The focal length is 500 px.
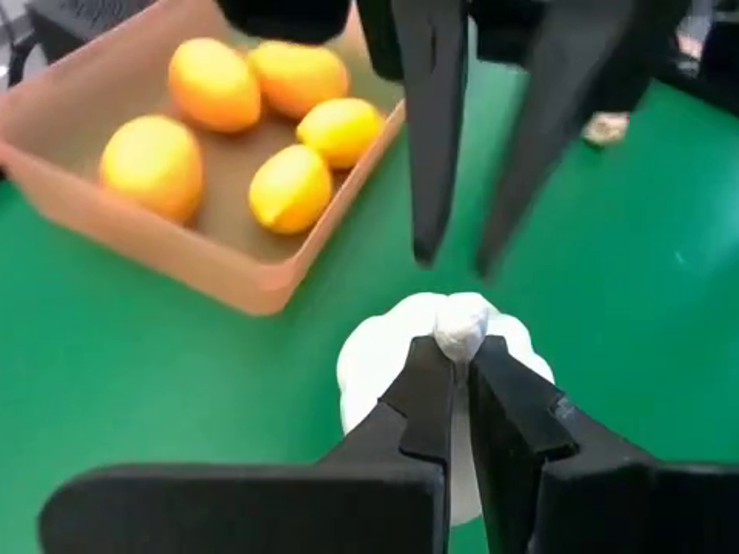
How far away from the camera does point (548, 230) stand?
41.5 centimetres

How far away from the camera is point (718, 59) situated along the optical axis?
0.465ft

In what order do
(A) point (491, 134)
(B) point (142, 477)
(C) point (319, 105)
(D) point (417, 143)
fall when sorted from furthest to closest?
(A) point (491, 134), (C) point (319, 105), (D) point (417, 143), (B) point (142, 477)

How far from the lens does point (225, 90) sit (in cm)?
36.4

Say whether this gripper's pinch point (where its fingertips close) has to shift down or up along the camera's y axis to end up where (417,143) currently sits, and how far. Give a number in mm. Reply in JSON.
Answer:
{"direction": "up", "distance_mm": 50}

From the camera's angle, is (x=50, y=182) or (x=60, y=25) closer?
(x=50, y=182)

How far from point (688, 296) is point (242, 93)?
1.297 feet

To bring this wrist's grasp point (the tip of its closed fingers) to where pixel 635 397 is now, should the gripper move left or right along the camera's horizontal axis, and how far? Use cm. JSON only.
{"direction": "right", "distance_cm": 16.9}

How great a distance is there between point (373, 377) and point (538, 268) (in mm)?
297

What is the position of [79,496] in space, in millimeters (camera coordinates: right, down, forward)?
(-20, 15, 36)

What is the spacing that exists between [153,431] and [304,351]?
91mm

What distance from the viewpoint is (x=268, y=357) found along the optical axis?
305 mm

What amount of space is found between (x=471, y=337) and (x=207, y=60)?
34.0 centimetres

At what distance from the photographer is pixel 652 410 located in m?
0.333

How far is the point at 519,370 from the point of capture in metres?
0.085

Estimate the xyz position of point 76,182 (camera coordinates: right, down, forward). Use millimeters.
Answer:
(-150, -49, 269)

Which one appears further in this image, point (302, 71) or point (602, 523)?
point (302, 71)

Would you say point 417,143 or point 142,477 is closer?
point 142,477

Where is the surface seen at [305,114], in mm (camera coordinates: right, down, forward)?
(-49, -128, 400)

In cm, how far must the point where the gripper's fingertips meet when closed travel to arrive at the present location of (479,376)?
2.3

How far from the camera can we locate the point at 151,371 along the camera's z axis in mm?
288

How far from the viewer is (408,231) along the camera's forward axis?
384 mm

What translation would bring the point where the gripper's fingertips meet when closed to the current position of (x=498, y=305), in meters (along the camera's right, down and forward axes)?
(0.075, 0.001, 0.252)

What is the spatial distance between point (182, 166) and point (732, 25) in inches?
11.15

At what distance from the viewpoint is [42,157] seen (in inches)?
12.59

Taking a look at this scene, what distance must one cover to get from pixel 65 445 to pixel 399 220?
0.252 metres

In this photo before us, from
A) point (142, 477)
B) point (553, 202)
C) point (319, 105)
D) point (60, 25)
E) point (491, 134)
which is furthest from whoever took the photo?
point (60, 25)
